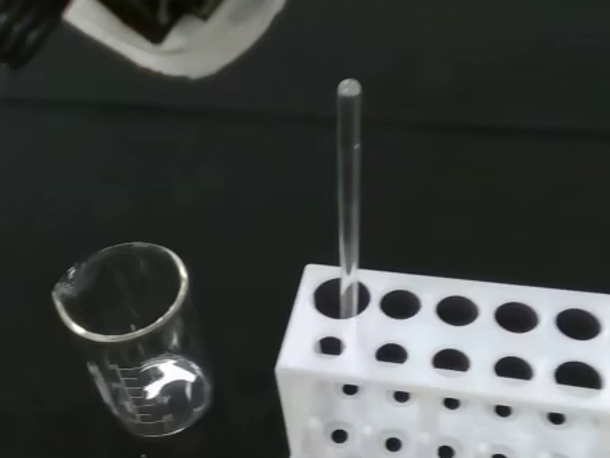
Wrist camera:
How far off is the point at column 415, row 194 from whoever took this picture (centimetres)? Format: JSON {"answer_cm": 59.5}
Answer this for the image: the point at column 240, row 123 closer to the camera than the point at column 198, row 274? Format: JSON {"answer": false}
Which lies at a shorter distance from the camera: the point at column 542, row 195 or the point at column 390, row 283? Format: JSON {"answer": "point at column 390, row 283"}
